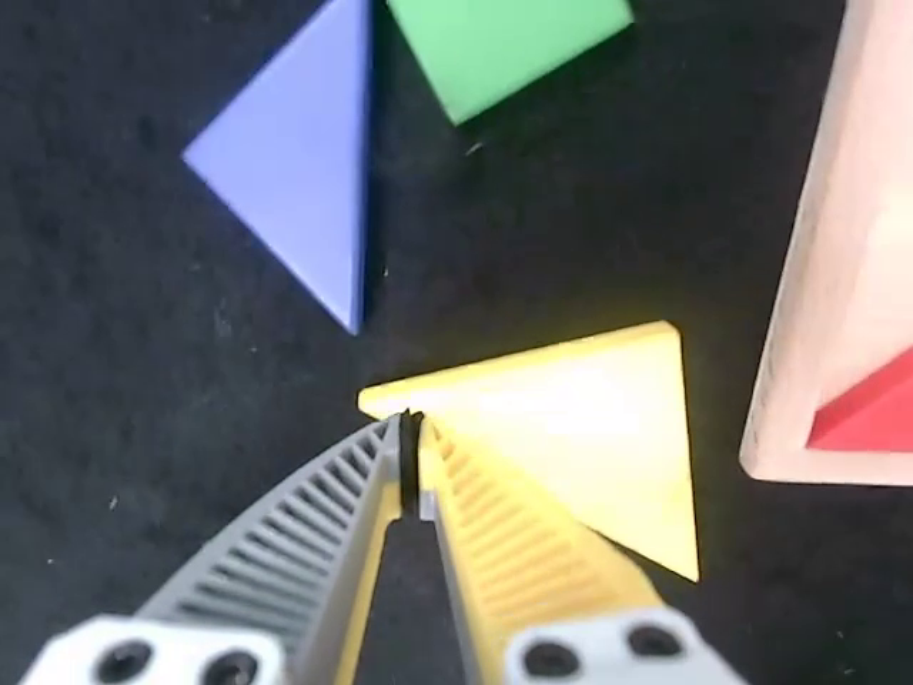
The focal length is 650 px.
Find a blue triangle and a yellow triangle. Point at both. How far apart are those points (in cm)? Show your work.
Blue triangle: pixel (283, 156), depth ~ 11.9 cm
Yellow triangle: pixel (568, 396), depth ~ 13.4 cm
Difference across the image ~ 7.1 cm
Depth difference = 13.4 - 11.9 = 1.5 cm
Total distance = sqrt(difference across the image**2 + depth difference**2) = sqrt(7.1**2 + 1.5**2) = 7.3 cm
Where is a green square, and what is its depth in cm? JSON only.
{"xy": [480, 50], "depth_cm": 11.1}
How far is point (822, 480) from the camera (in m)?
0.150
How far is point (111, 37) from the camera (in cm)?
11.9
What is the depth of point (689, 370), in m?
0.144
